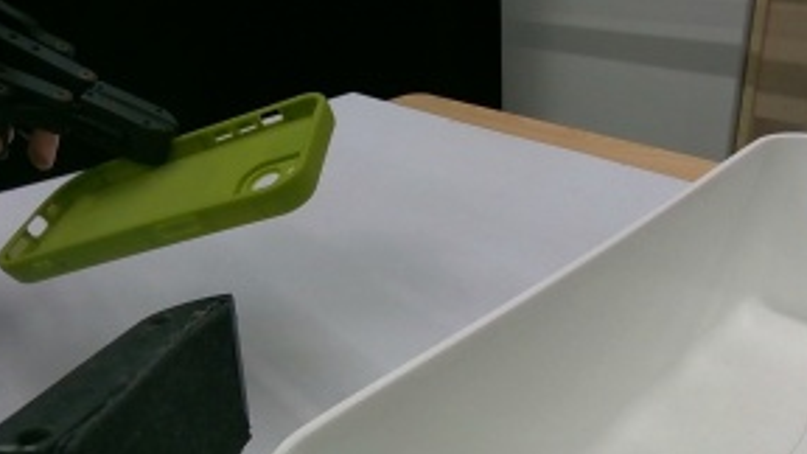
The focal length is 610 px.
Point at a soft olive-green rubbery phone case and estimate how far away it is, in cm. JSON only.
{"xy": [239, 172], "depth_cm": 26.6}
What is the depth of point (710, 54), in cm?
145.8
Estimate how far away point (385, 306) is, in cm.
35.2
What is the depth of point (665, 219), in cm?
22.8
